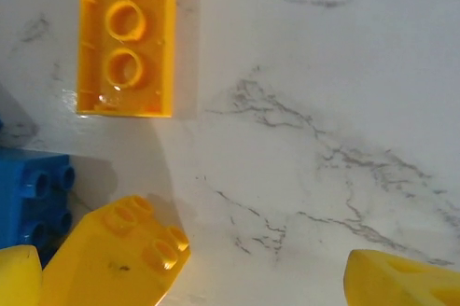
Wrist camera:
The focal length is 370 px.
how far left or right do the fingers have to go to be in line with the flat yellow brick at <126, 16>
It comes to 2.3cm left.

How far would the fingers have to move in a straight line to touch the tilted yellow brick at <117, 282>?
Distance is 2.4cm.

How far ahead of your fingertips is the flat yellow brick at <126, 16>, counting only the way the gripper faces?
5.8cm.

